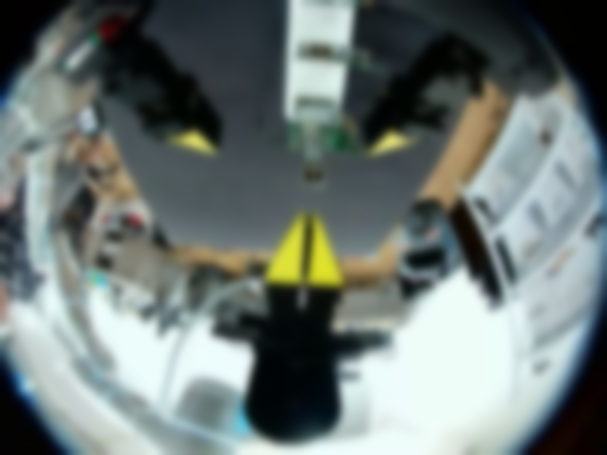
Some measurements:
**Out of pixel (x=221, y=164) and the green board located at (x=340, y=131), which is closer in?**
green board located at (x=340, y=131)

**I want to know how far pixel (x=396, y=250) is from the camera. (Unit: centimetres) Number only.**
180.7

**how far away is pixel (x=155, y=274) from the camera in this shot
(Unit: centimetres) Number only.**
159.7

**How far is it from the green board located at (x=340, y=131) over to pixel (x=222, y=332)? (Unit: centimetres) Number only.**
21.3

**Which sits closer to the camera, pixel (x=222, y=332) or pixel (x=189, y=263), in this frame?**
pixel (x=222, y=332)

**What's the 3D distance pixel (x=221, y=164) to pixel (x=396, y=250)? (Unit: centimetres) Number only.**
190.8

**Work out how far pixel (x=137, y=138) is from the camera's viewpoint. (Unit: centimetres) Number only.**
28.2

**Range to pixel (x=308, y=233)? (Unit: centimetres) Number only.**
11.1

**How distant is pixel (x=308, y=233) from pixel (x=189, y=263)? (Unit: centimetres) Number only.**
290.8

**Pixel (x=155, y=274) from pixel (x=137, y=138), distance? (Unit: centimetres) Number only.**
182.9

